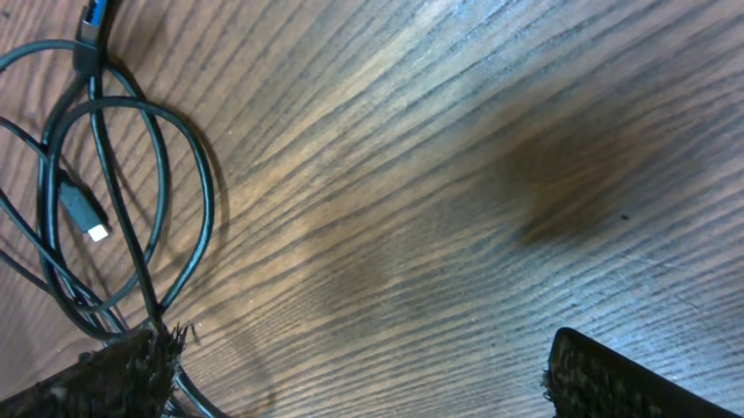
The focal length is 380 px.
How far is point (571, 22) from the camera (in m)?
0.105
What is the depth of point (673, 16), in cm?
9.6
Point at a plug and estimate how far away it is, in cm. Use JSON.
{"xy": [81, 204], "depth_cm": 19.9}
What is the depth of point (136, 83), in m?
0.168
